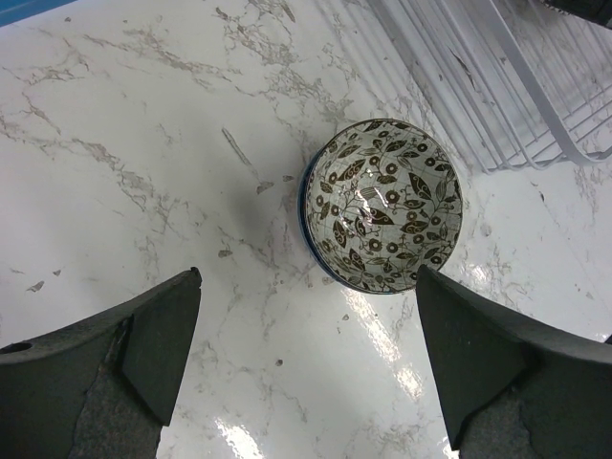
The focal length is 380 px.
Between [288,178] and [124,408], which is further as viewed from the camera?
[288,178]

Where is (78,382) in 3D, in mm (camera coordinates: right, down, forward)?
(-46, 30, 73)

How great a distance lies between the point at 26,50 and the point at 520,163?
43.8cm

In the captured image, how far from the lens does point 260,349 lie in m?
0.28

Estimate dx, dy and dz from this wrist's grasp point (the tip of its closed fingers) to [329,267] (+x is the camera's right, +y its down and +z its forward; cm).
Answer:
(1.3, 0.5, 9.1)

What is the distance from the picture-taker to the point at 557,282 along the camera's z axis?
0.37 metres

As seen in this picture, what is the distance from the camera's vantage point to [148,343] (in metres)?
0.10

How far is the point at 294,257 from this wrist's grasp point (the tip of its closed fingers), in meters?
0.15

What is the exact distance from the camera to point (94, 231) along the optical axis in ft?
0.87

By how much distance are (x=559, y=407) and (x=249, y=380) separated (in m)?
0.25

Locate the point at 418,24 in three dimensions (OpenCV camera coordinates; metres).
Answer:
(0.106, -0.204, 0.368)

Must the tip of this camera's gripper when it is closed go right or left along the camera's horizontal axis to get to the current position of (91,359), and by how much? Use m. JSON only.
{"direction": "left", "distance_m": 0.044}

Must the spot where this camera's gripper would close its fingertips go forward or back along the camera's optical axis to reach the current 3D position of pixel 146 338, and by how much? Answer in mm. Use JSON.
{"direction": "back", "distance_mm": 47}

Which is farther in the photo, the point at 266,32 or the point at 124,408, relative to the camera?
the point at 266,32

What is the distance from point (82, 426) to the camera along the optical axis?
7.4cm

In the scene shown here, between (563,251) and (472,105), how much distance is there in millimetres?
175

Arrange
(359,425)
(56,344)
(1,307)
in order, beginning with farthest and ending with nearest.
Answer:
1. (359,425)
2. (1,307)
3. (56,344)

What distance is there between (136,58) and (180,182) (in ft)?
0.34

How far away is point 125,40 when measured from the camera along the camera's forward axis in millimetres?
289

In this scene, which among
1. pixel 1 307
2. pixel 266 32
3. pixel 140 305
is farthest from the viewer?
pixel 266 32

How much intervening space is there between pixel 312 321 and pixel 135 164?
18.1 cm

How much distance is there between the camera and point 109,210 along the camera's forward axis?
26.9cm

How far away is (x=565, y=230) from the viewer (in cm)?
38.3

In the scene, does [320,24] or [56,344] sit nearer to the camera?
[56,344]

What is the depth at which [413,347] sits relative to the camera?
319mm

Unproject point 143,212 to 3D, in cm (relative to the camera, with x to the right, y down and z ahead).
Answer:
(-12.4, -1.3, 27.6)

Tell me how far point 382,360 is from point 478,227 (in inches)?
6.12
